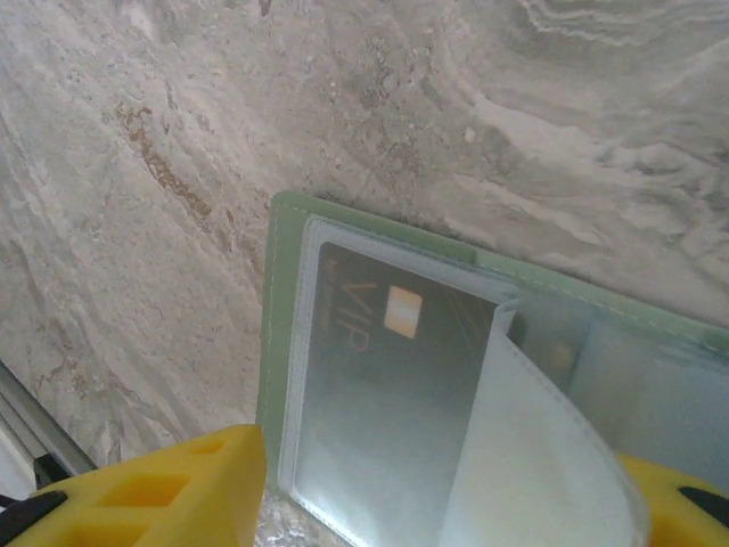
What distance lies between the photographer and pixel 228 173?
14.7cm

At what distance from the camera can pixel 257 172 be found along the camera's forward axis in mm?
139

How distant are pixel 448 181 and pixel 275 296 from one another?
0.07 m

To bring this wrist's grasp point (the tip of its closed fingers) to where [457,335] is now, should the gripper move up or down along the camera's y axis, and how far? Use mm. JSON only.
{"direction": "up", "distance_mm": 21}

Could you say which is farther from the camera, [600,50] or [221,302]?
[221,302]

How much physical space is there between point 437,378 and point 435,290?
0.072 ft

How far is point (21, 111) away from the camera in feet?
0.81

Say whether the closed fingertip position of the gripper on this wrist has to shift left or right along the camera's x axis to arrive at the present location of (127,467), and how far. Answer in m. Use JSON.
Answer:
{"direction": "left", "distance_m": 0.040}

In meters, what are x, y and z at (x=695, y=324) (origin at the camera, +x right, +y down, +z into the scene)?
(0.057, 0.009, 0.077)

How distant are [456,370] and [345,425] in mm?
46

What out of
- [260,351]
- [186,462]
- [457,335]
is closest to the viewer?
[186,462]

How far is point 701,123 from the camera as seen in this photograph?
0.236 ft

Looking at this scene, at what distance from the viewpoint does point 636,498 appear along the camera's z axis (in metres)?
0.06

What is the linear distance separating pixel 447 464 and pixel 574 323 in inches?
1.94

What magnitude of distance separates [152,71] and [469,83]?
12.7 cm

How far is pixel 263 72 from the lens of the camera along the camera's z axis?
12.9 centimetres

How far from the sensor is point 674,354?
7.9 cm

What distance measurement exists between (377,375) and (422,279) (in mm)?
32

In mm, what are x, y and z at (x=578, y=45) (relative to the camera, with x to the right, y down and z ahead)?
(39, -42, 80)

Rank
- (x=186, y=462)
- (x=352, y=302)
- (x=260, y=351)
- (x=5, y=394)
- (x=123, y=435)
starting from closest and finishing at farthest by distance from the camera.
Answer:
(x=186, y=462)
(x=352, y=302)
(x=260, y=351)
(x=123, y=435)
(x=5, y=394)

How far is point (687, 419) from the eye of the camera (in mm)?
79

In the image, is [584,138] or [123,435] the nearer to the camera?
[584,138]

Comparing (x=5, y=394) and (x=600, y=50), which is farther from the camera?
(x=5, y=394)

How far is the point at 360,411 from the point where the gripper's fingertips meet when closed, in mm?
35

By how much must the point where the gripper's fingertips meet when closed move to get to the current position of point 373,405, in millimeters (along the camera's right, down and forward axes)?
(1, 1, 31)

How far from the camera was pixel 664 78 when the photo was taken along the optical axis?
74 millimetres

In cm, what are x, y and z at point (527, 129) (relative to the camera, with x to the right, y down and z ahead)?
(3.2, -2.9, 8.8)
